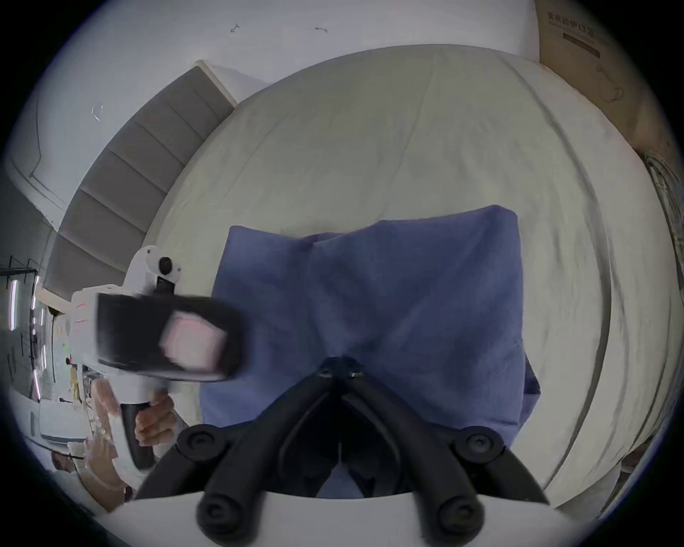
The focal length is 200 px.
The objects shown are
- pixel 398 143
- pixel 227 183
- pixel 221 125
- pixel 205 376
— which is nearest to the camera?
pixel 205 376

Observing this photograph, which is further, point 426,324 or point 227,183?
point 227,183

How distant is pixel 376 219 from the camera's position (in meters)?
0.159

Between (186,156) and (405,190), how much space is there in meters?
0.904

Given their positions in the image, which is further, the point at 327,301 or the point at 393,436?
the point at 327,301

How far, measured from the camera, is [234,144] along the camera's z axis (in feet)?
1.210

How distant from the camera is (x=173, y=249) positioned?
29.2 cm

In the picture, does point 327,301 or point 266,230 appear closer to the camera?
point 327,301

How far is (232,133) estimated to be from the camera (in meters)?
0.431

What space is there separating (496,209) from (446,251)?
0.181 ft

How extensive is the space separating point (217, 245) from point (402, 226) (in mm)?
223

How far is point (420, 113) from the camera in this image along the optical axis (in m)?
0.194

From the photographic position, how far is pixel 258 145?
0.304 m

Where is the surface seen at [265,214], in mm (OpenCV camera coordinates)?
(-86, -66, 211)

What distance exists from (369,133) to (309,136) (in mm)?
96

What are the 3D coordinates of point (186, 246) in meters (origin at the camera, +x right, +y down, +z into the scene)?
(-0.259, -0.045, 0.270)

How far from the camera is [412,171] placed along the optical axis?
0.165 m

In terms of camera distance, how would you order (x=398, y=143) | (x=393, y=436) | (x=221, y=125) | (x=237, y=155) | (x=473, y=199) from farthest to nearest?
(x=221, y=125)
(x=237, y=155)
(x=398, y=143)
(x=473, y=199)
(x=393, y=436)

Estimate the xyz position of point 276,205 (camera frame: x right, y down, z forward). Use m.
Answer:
(-0.073, -0.076, 0.211)

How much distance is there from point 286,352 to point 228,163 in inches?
15.11

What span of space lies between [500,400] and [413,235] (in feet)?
0.420

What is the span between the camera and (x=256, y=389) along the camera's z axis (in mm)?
132

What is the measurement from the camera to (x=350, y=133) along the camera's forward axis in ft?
0.716
